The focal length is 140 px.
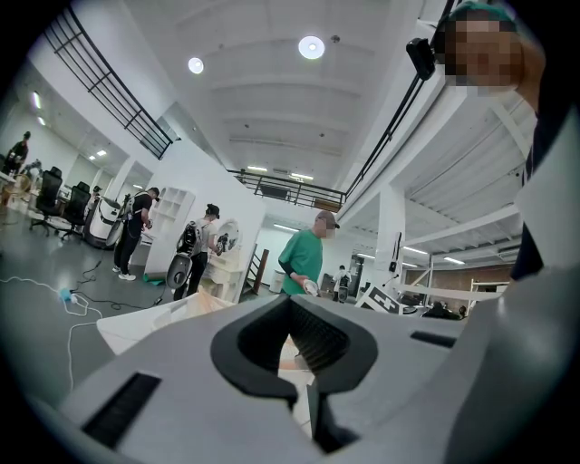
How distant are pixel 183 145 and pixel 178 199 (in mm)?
1859

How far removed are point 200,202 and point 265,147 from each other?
4.038m

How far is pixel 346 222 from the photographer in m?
3.279

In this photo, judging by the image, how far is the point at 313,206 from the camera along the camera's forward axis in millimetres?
4251

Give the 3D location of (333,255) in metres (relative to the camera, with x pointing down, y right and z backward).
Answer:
(0.836, 1.501, -4.504)

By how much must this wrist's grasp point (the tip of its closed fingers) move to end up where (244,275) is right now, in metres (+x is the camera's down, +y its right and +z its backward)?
(0.769, -0.835, -2.234)

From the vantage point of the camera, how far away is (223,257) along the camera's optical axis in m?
2.254

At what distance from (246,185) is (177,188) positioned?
230.6 cm

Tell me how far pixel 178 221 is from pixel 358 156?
17.325 feet

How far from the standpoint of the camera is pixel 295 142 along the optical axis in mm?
4622

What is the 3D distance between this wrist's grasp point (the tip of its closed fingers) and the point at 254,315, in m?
0.049

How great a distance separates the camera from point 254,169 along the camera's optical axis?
6483 mm

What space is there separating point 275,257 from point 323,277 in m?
1.772

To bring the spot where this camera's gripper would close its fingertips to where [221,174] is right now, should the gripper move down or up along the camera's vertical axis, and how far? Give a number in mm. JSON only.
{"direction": "up", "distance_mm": 1303}

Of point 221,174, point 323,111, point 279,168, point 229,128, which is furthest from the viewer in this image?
point 279,168

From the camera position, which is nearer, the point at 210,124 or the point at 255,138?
the point at 210,124

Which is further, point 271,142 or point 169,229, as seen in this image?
point 271,142

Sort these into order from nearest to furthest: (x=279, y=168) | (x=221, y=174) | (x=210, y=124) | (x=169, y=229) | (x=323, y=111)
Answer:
(x=169, y=229) → (x=221, y=174) → (x=323, y=111) → (x=210, y=124) → (x=279, y=168)

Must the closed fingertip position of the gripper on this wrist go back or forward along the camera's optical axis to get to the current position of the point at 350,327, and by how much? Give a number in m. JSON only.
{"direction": "back", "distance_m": 0.053}

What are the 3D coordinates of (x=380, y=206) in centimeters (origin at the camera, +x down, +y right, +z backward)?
(-33.8, 124.4, -167.6)

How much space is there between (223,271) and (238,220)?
1.011m

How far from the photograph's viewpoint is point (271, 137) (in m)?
4.687

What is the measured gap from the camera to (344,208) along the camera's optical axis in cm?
329.6

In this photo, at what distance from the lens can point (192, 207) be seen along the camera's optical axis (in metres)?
2.537

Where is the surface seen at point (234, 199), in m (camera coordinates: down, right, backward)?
(-0.624, -1.124, -2.619)

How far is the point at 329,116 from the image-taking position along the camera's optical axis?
324.9cm
